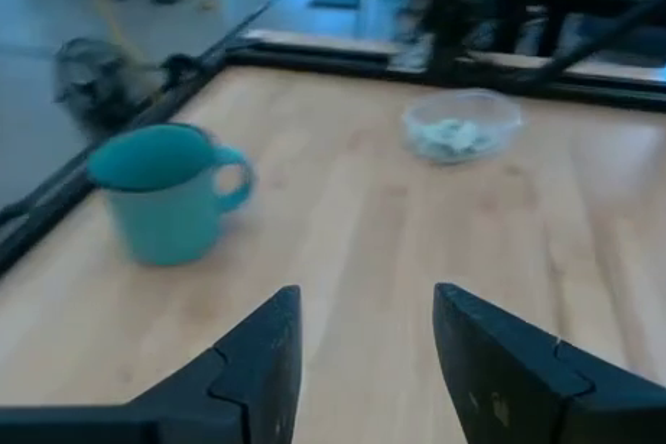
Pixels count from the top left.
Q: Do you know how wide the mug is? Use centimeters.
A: 12.9 centimetres wide.
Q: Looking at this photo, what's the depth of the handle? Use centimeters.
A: Looks like 44.5 centimetres.
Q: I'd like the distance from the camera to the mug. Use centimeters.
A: The mug sits about 45.9 centimetres away.
